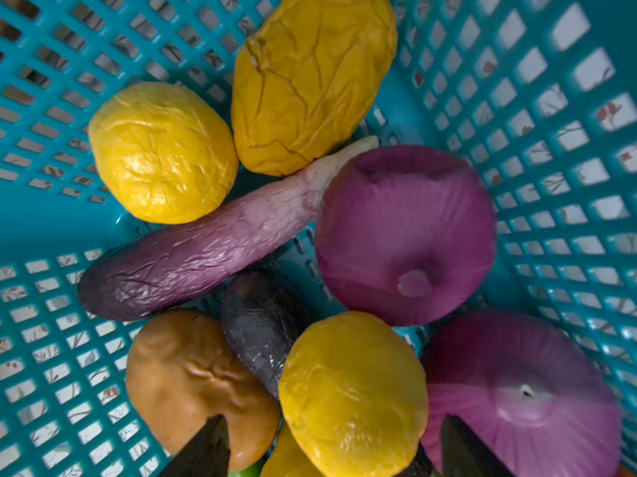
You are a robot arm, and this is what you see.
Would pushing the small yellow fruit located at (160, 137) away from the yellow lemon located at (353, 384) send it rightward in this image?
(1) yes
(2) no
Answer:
2
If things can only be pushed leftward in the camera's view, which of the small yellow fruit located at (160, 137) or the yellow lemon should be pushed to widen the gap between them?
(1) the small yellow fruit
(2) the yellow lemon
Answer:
1
